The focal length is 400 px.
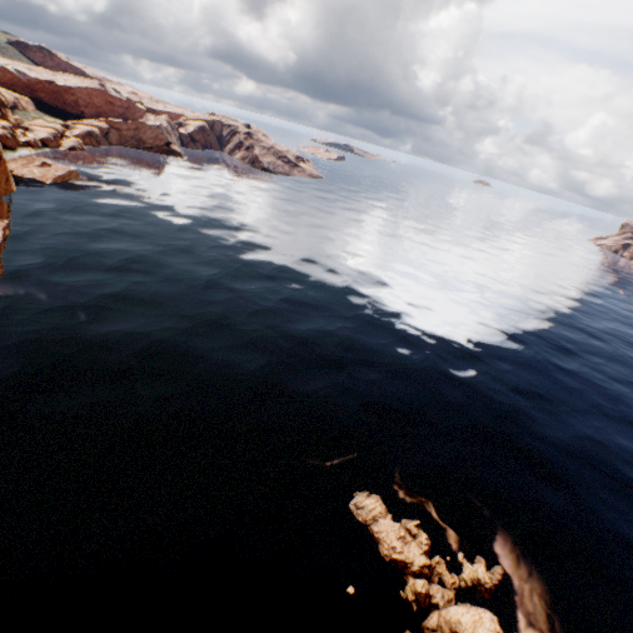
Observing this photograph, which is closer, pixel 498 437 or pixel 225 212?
pixel 498 437

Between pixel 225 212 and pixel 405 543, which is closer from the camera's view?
pixel 405 543

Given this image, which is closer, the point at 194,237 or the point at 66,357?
the point at 66,357

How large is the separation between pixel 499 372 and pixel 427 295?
66.6 ft

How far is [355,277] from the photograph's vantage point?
6484 cm

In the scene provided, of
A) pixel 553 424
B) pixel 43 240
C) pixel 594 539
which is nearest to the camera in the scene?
pixel 594 539

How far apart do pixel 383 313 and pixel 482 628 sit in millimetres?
39295

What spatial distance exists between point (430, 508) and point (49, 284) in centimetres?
4045

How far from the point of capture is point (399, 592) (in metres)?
21.6

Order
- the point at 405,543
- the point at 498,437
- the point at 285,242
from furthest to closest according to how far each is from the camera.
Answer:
the point at 285,242, the point at 498,437, the point at 405,543

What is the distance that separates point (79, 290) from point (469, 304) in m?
56.3

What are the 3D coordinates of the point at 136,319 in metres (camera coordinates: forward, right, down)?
(38.05, -17.51, 0.32)

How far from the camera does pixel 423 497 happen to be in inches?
1104

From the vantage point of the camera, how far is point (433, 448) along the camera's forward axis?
3303 centimetres

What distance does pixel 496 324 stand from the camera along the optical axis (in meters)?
62.1

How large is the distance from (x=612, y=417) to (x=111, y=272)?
5870 centimetres

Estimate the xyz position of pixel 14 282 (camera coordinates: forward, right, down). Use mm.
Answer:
(38136, -29902, -3402)

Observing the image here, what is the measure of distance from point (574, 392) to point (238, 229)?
55.3m

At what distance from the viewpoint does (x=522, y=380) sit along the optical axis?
48.0 meters

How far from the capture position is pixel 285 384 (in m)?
35.2

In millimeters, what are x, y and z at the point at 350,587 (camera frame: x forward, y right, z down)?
(21047, 1835, 14605)

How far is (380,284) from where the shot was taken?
64.8 meters

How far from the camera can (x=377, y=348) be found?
45.7m
